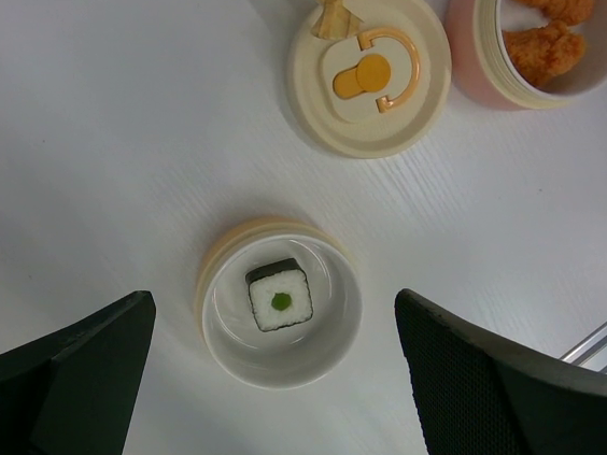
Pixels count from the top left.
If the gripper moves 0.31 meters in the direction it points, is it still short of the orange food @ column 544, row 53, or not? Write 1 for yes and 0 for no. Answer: 0
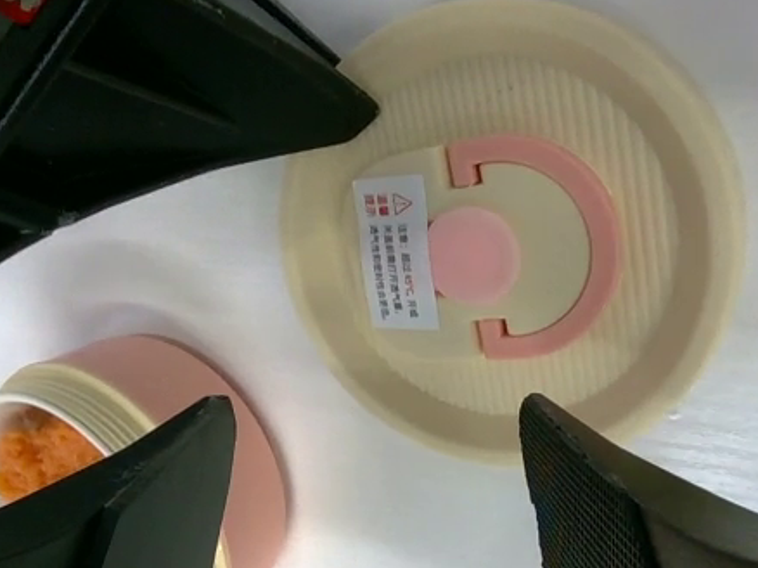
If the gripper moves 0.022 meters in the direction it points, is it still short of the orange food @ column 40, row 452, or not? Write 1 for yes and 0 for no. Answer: 1
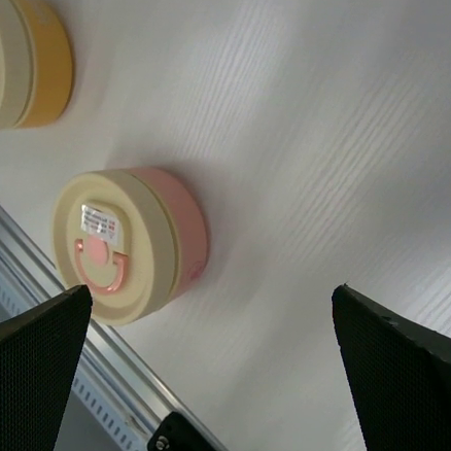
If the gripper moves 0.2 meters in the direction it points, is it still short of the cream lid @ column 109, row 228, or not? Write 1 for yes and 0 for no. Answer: 0
